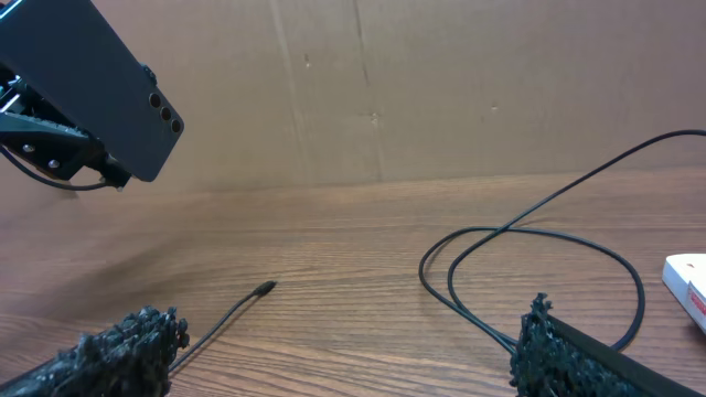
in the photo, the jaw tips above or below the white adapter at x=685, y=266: Below
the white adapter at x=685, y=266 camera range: 30.8 centimeters
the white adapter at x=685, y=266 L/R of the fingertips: Right
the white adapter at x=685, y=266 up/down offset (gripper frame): Down: 11.2 centimeters
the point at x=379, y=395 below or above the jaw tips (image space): Below
